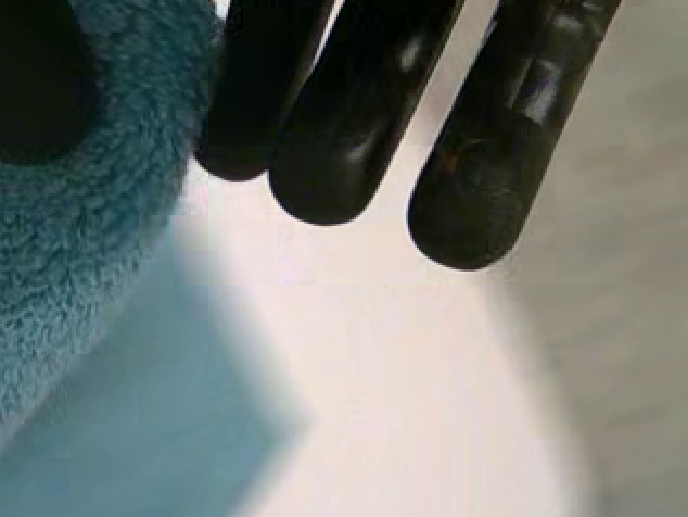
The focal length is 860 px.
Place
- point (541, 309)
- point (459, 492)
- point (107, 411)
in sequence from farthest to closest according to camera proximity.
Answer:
point (541, 309) → point (459, 492) → point (107, 411)

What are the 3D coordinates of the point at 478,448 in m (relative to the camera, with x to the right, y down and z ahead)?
(0.078, 0.113, 0.533)

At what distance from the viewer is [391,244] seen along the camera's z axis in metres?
0.526

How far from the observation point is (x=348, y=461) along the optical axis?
399 mm

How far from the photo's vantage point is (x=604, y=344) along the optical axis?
653 millimetres

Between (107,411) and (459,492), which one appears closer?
(107,411)

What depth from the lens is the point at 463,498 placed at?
0.493 m

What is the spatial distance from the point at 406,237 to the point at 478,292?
101 mm

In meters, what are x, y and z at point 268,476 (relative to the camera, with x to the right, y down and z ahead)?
(-0.031, 0.087, 0.343)

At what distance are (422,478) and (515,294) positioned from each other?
245 mm

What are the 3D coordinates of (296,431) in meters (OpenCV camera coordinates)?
(-0.021, 0.074, 0.369)

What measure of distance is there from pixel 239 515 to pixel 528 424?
0.338 metres

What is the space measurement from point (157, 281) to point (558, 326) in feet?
1.350

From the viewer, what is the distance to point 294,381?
0.380m

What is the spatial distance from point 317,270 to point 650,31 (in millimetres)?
297

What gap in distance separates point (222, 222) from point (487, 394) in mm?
266

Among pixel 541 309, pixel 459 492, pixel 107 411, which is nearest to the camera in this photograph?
pixel 107 411

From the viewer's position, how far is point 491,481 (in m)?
0.533

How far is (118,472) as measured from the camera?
0.275 m

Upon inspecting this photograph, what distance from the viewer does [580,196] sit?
0.630 meters

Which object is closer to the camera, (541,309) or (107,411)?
(107,411)

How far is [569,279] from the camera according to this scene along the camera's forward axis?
64.9 centimetres
